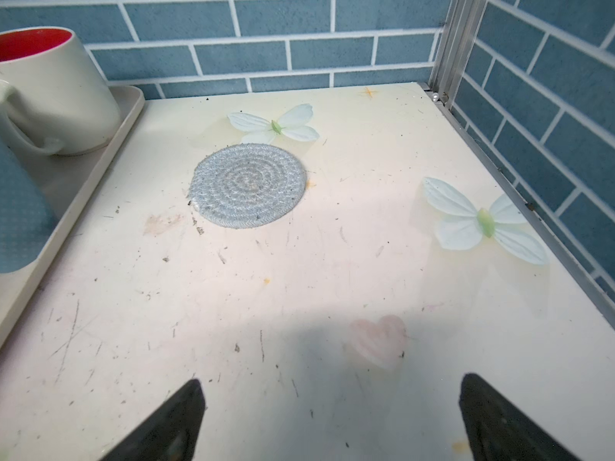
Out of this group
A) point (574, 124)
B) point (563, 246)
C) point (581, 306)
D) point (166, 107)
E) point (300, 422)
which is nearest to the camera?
point (300, 422)

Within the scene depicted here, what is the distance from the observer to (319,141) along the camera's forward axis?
298mm

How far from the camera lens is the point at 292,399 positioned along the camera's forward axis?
14.4 cm

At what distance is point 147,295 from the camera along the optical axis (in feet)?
0.622

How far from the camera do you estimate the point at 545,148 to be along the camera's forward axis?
0.260m

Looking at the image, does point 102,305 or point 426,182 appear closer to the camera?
point 102,305

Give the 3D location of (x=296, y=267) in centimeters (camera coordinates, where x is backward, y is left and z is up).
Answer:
(-19.7, 0.7, -2.7)

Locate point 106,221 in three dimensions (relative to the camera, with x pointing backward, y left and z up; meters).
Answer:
(-0.235, 0.168, 0.006)

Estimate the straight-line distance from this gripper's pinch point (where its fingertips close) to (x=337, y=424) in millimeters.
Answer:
61

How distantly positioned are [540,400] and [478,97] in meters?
0.360

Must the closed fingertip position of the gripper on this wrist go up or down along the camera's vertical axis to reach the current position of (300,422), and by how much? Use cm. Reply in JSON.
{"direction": "down", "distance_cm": 4.2}

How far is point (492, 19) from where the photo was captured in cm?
31.8

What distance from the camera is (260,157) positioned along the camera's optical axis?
0.925 ft

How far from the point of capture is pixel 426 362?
0.150m

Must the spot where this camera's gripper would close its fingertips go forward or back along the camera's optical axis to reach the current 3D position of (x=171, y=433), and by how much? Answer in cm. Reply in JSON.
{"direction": "back", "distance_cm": 1.7}

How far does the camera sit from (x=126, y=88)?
357 mm

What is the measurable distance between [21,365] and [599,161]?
0.449 m

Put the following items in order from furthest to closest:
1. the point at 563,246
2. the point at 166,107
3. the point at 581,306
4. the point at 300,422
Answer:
the point at 166,107
the point at 563,246
the point at 581,306
the point at 300,422

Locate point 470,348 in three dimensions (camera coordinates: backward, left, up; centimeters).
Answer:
(-15.3, -10.3, -7.0)

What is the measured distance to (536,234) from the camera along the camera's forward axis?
20.3 centimetres

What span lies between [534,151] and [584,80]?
7.0 centimetres

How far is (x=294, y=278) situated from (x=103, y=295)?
133mm

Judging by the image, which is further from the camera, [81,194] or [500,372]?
[81,194]

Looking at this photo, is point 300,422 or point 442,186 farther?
point 442,186

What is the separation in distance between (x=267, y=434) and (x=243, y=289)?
3.31 inches

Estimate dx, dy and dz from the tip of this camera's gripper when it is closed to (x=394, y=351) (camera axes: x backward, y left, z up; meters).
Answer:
(-0.063, -0.048, -0.016)

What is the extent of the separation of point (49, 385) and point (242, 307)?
11.0cm
